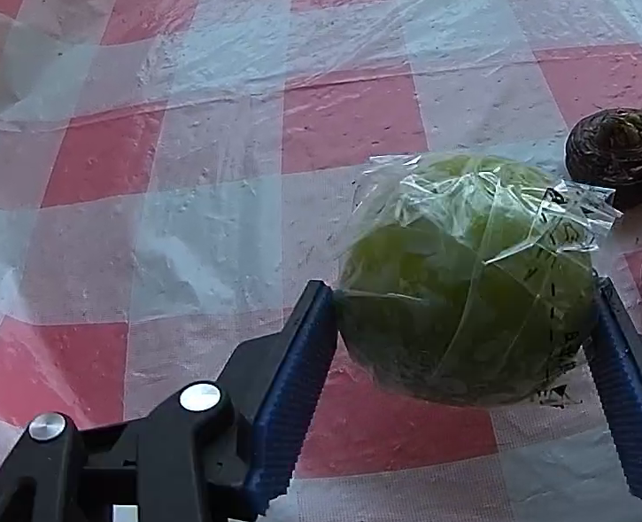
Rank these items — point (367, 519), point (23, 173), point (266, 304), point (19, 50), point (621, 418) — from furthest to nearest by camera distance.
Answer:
point (19, 50), point (23, 173), point (266, 304), point (367, 519), point (621, 418)

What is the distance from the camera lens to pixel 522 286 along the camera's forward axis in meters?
0.094

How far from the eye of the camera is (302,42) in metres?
0.250

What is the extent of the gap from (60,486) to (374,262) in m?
0.072

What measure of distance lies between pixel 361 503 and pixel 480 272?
80 millimetres

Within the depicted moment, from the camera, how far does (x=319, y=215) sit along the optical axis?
0.194m

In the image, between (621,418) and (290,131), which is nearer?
(621,418)

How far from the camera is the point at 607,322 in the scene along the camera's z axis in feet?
0.300

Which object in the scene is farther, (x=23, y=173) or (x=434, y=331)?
(x=23, y=173)

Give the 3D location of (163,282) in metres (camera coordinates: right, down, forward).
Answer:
(-0.057, 0.009, 0.190)

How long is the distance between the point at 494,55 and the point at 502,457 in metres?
0.173

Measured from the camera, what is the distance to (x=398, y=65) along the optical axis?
229 millimetres

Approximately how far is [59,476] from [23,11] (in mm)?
282

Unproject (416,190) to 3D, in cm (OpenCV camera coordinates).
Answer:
(1.9, -1.4, 10.8)

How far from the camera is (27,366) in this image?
17.0 cm

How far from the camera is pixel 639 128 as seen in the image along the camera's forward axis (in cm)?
16.0

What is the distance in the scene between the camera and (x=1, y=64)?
24.7 cm

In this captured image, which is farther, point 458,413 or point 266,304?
point 266,304

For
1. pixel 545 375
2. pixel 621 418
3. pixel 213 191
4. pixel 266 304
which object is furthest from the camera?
pixel 213 191

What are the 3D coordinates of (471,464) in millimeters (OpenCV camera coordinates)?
(38, 58, 141)

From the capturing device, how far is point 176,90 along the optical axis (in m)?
0.245

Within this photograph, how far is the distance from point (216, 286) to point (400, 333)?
0.315ft

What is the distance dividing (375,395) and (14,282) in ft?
0.494
